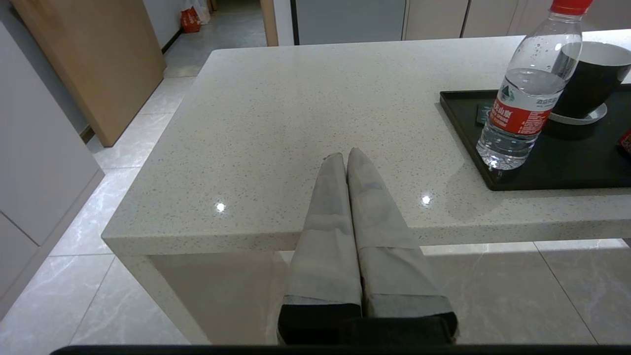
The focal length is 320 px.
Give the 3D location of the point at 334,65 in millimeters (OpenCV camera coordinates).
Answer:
(40, -267, 723)

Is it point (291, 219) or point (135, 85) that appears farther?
point (135, 85)

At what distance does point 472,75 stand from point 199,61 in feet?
9.86

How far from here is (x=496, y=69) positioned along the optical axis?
665mm

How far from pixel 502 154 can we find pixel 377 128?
0.19 metres

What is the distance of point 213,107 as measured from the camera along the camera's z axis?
23.43 inches

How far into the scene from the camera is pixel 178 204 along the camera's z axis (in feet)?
1.34

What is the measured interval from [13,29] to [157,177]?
1.70 meters

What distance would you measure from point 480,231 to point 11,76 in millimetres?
1743

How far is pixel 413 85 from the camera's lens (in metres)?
0.64

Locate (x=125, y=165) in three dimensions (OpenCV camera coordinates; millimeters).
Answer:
(-1134, -101, 1859)

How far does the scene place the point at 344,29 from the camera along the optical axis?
1.88 meters

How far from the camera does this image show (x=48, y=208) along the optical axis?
4.680ft

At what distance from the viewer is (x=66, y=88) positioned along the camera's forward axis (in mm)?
1745

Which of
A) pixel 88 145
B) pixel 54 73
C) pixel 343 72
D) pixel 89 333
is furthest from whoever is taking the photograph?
pixel 88 145

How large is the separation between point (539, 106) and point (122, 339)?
4.618ft

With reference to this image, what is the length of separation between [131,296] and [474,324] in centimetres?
132.0

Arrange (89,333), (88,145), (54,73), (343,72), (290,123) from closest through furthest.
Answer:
(290,123), (343,72), (89,333), (54,73), (88,145)

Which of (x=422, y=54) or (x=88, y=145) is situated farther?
(x=88, y=145)

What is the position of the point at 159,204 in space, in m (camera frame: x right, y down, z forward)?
(-0.205, 0.029, 0.410)

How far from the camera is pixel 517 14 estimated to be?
187.0cm

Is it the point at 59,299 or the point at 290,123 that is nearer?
the point at 290,123

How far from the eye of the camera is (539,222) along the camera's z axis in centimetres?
37.5
